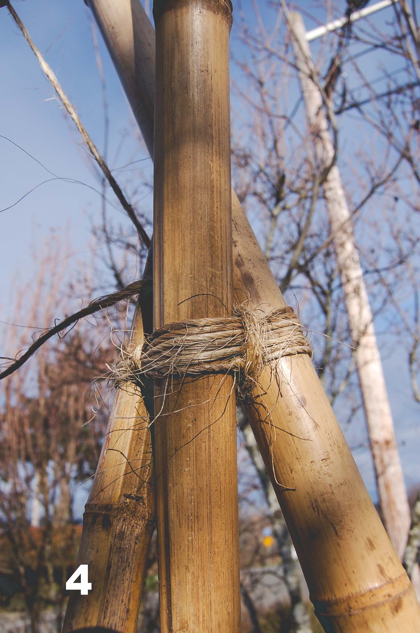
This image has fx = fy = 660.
What is the distance between the camera and the natural twine at (x=215, y=347)?
(1) 54.7cm
(2) 27.5cm
(3) 108.8cm
1
What is the distance between the camera and the surface at (x=194, y=176)?
(1) 152.2cm
(2) 92.0cm
(3) 55.7cm
3
What is the distance between the camera and the surface at (x=209, y=340)?
(1) 54.5cm
(2) 17.2cm
(3) 97.2cm
(4) 30.6cm
1
What is the distance between the camera and the surface at (x=164, y=479)?
(1) 92.6cm
(2) 31.3cm
(3) 18.2cm
(4) 53.8cm
4
What is the distance between the camera and the surface at (x=324, y=434)?
(1) 79.2cm
(2) 115.2cm
(3) 54.4cm
3
Distance between the natural twine at (x=215, y=347) and the surface at (x=164, y=479) please
(1) 11.5cm
(2) 6.0cm
1
Determine the distance from the surface at (x=194, y=176) to the surface at (x=209, y=340).
(1) 5.6cm
(2) 13.8cm
(3) 8.8cm
2
